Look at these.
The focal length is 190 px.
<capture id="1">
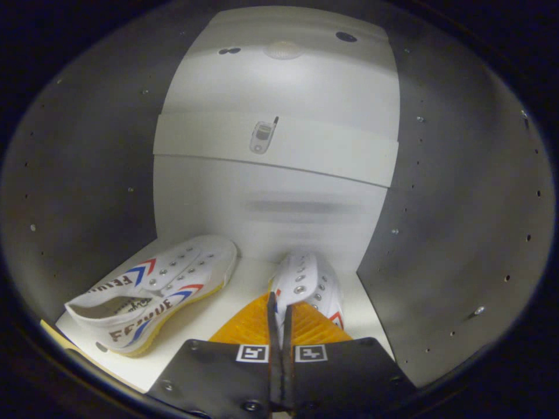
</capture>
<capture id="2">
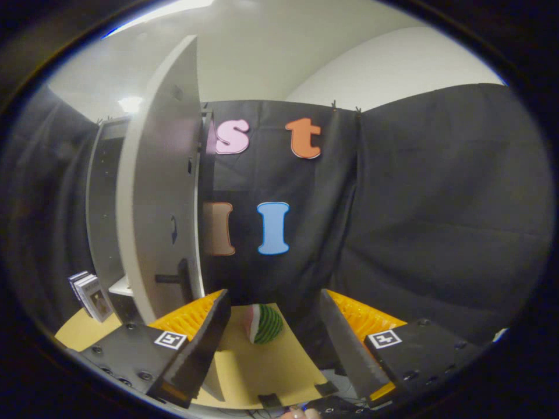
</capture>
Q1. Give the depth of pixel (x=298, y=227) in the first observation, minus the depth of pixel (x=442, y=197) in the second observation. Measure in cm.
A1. -26.7 centimetres.

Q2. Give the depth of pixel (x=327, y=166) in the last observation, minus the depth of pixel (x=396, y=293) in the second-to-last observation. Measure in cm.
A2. 82.1 centimetres.

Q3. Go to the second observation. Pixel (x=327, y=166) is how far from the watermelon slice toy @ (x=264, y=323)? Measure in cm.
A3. 92.7 centimetres.

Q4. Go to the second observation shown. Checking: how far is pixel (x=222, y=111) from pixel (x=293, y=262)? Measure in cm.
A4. 105.6 centimetres.

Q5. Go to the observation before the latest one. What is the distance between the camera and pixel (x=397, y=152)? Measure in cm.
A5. 21.3 centimetres.

